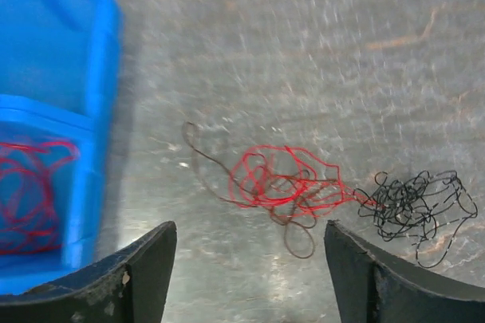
Where does the glossy blue bin seen at (59, 44) sit laterally compared with the fingertips (cm)? I'd say 23 cm left.
How much further along its pointing direction must the tool tip go to reach the level of the glossy blue bin seen at (59, 44) (cm)? 30 cm in the pointing direction.
